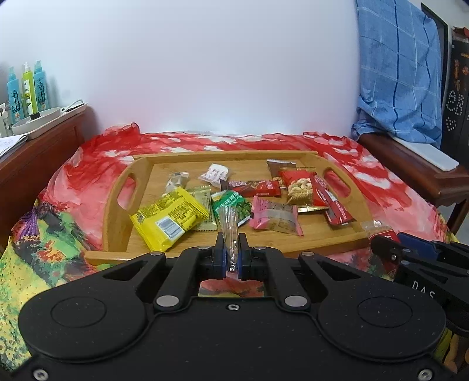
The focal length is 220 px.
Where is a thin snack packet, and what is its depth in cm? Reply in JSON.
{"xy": [269, 214], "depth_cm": 25.4}
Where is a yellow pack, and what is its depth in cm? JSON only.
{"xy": [161, 222], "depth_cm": 24.2}
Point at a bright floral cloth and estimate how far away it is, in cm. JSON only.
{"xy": [64, 201], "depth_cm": 30.5}
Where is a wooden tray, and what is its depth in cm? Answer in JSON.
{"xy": [150, 171], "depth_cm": 37.6}
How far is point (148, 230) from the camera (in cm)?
23.3
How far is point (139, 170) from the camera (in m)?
0.35
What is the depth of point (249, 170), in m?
0.39
